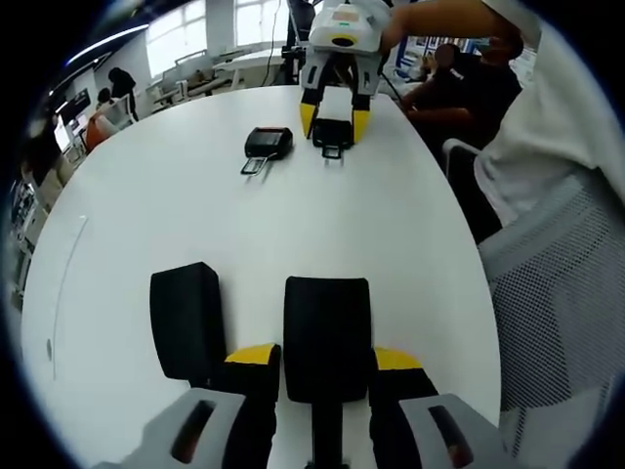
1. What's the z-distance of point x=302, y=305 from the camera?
104 millimetres
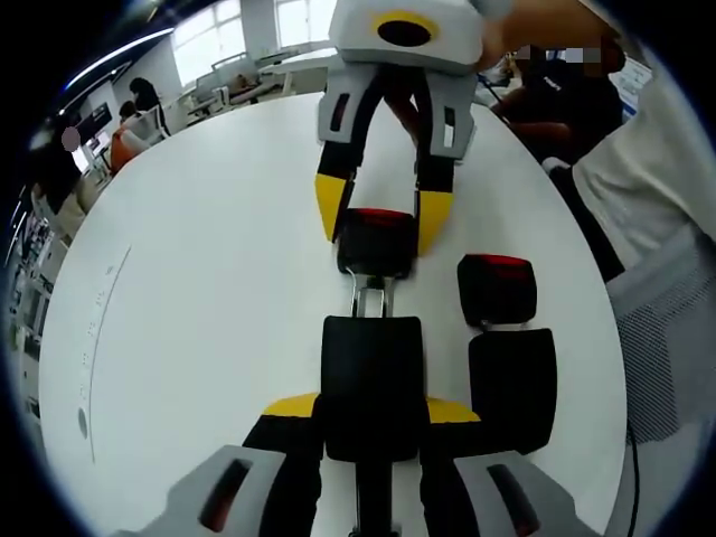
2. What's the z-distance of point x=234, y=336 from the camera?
138 millimetres
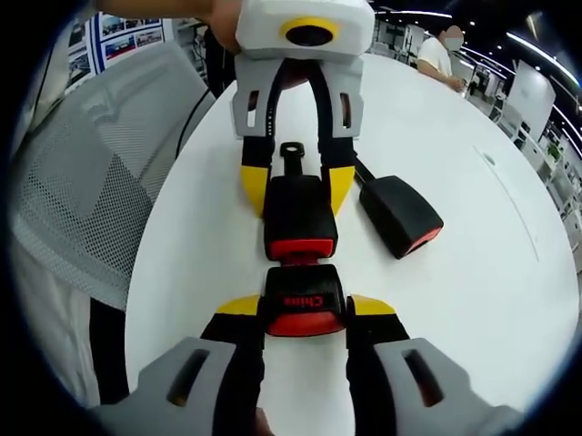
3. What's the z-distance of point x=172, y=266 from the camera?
141 millimetres
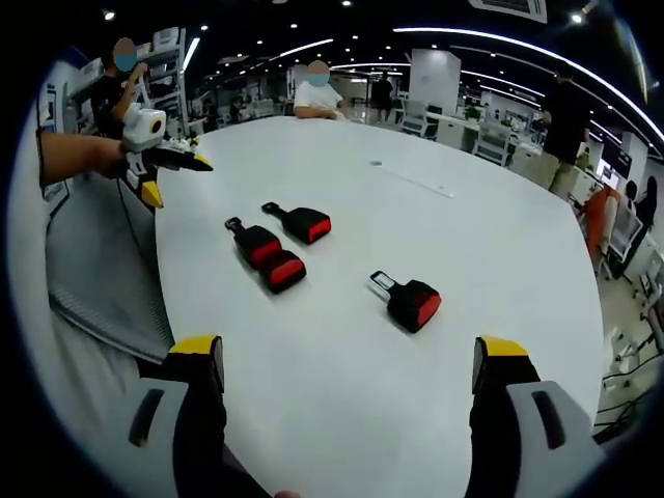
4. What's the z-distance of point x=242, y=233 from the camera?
317 millimetres
